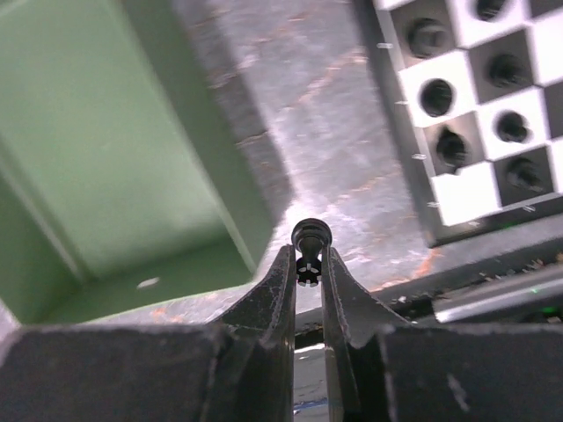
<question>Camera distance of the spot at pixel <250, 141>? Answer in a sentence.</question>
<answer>I'd say 24.9 cm.</answer>
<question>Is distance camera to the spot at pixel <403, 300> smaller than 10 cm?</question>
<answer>no</answer>
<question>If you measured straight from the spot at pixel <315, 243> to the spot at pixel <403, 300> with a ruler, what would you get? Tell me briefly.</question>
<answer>roughly 16.8 cm</answer>
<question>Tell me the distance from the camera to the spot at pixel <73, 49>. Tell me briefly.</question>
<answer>24.9 cm, roughly.</answer>
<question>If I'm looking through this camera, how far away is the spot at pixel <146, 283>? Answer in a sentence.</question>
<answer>That's 27.9 cm.</answer>
